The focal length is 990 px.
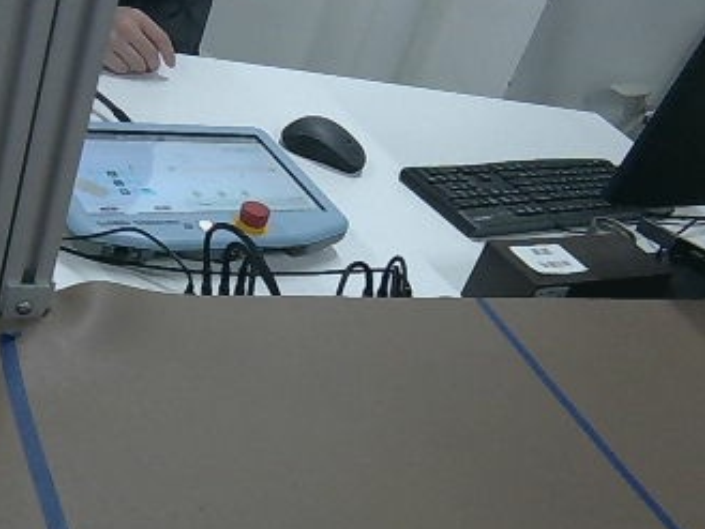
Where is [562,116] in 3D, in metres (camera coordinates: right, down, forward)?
(0.347, -0.244, 1.688)

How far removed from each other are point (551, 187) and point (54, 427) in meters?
0.937

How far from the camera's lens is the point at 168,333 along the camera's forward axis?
64.3cm

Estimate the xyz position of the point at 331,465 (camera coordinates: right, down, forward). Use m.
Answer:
(-0.013, 0.121, 0.590)

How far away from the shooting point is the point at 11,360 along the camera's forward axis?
566 millimetres

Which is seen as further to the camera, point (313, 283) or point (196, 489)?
point (313, 283)

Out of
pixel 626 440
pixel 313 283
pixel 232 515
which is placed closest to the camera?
pixel 232 515

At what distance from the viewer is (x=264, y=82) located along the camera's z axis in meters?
1.362

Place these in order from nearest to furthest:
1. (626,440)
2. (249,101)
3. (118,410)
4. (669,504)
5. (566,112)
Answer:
(118,410), (669,504), (626,440), (249,101), (566,112)

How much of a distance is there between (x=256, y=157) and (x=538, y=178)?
0.448m

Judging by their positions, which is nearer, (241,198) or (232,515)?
(232,515)

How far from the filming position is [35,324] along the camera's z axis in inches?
23.63

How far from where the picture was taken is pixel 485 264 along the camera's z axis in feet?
3.366

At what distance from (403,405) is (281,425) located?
0.100 meters

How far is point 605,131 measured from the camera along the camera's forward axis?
1705mm

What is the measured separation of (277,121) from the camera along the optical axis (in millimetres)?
1271

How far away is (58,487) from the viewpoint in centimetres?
50.0

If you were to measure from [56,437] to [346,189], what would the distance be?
677 millimetres

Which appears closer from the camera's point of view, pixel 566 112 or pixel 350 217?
pixel 350 217

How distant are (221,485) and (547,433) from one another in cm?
26.0

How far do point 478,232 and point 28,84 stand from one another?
28.44 inches

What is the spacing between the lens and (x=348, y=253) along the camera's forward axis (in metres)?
1.035

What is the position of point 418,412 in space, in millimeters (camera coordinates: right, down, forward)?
(44, 99, 666)
